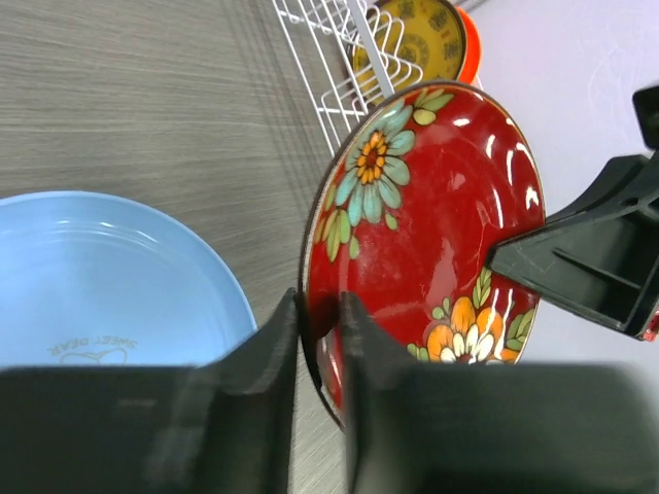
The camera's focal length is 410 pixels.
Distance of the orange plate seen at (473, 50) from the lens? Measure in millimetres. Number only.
512
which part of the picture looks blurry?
the dark shapes along the bottom
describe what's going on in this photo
a black gripper is holding a shiny red plate with painted flowers above a grey wood-look surface. a light blue plate lies on the left, and a white wire rack at the top has a yellow patterned plate and an orange one in it. dark, blurry gripper fingers fill the bottom edge.
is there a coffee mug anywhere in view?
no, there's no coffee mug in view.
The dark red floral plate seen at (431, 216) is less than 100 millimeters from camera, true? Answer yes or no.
no
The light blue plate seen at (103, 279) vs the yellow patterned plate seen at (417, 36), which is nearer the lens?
light blue plate
